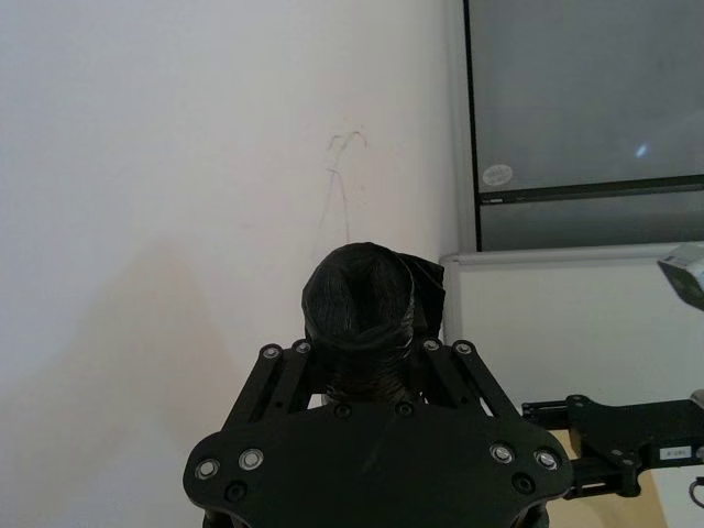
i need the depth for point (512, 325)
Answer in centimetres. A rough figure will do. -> 87 centimetres
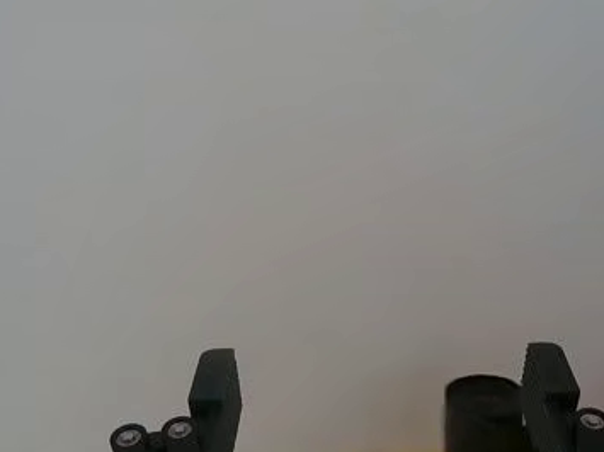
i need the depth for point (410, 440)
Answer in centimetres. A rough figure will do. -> 46 centimetres
